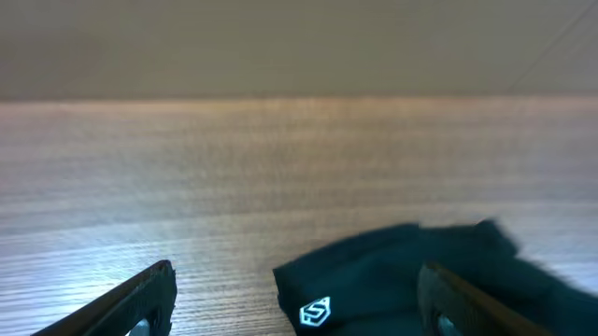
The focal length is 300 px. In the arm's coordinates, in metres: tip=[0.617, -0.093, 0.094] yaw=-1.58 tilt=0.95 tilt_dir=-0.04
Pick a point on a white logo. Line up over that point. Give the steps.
White logo: pixel (315, 313)
Spot straight below the gripper: (292, 301)
Error right in the image ≈ 0.013 m
Error up in the image ≈ -0.006 m
Image right, in the arm's axes = (cos(yaw), sin(yaw)) = (cos(-1.58), sin(-1.58)) = (-0.009, -1.000)
Image up, in the arm's axes = (-sin(yaw), cos(yaw)) = (1.000, -0.009)
Move = error right * image right + error up * image up = 0.013 * (-0.009, -1.000) + (-0.006) * (1.000, -0.009) = (-0.006, -0.013) m
Target = tip + move = (0.617, -0.093) + (-0.006, -0.013) = (0.611, -0.106) m
Length of the move = sqrt((-0.006)^2 + (-0.013)^2) = 0.014 m
Lined up already (within 0.02 m)? 0.014 < 0.02, so yes
